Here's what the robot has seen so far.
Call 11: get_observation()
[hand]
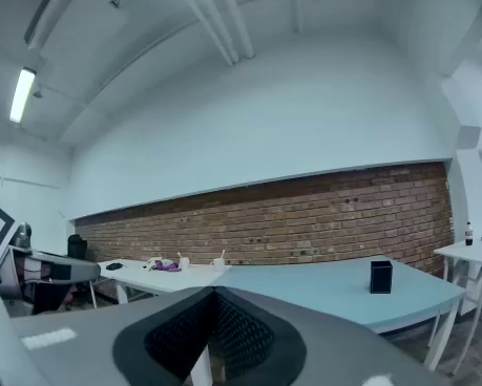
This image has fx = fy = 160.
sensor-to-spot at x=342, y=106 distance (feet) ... 4
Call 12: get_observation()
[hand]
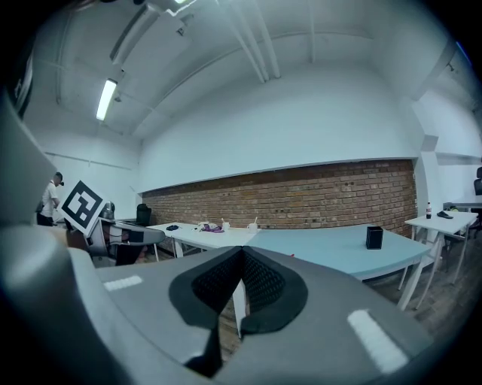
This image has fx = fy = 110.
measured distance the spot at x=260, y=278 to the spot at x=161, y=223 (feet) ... 9
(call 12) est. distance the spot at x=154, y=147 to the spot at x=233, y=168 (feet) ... 8
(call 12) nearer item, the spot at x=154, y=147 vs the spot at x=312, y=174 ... spot at x=312, y=174
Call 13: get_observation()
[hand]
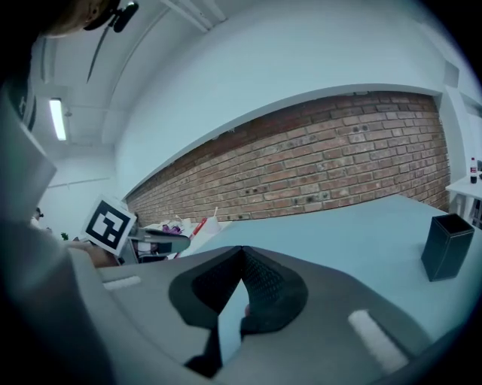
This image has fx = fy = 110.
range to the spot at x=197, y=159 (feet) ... 3
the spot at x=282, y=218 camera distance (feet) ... 2
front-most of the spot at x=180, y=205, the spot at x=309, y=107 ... spot at x=309, y=107
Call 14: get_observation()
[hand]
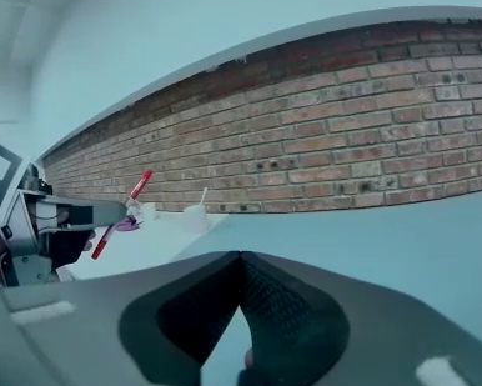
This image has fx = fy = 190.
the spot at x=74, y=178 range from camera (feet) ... 5
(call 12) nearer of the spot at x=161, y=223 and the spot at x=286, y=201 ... spot at x=286, y=201
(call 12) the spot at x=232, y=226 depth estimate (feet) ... 5
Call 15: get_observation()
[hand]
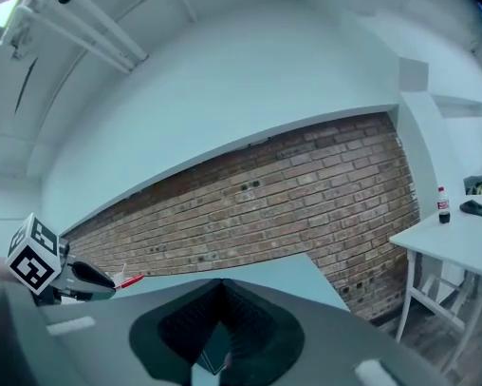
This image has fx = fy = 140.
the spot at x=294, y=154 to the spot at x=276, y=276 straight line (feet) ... 2
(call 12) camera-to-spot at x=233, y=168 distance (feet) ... 4
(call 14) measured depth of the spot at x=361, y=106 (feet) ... 2
